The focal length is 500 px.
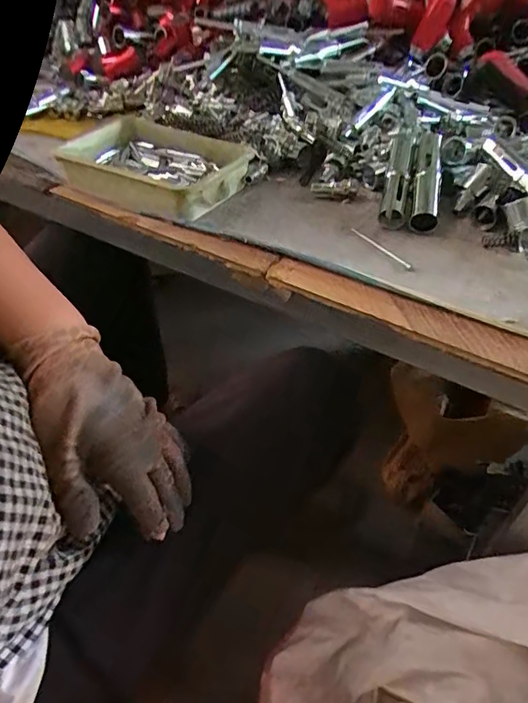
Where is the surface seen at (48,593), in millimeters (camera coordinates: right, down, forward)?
(-148, 167, 346)

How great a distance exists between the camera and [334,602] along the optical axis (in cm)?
50.7

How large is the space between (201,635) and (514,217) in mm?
663

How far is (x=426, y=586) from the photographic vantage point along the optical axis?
0.494 meters

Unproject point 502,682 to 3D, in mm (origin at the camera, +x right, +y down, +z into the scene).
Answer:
(211, 294, 444)

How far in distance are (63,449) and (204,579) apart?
0.482 m

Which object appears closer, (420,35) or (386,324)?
(386,324)

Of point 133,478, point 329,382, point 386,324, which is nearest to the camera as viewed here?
point 133,478

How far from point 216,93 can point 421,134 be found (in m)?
0.341

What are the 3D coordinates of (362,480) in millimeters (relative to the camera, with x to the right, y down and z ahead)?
(200, 263, 1021)

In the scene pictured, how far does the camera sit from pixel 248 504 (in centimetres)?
109.0

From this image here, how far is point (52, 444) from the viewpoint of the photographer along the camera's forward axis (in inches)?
13.19

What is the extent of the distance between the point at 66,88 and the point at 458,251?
0.705 meters

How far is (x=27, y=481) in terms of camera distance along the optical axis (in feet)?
0.941

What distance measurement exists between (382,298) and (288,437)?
2.505 feet

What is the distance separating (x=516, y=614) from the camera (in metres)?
0.453

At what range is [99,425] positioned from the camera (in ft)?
1.116

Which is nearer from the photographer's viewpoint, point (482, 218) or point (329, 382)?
point (482, 218)

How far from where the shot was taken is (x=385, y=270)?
1.545ft

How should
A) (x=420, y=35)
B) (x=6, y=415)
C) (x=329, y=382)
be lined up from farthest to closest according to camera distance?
1. (x=329, y=382)
2. (x=420, y=35)
3. (x=6, y=415)

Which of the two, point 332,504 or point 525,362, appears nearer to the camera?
point 525,362

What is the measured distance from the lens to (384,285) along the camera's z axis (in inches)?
17.59

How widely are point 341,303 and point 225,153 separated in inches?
11.52
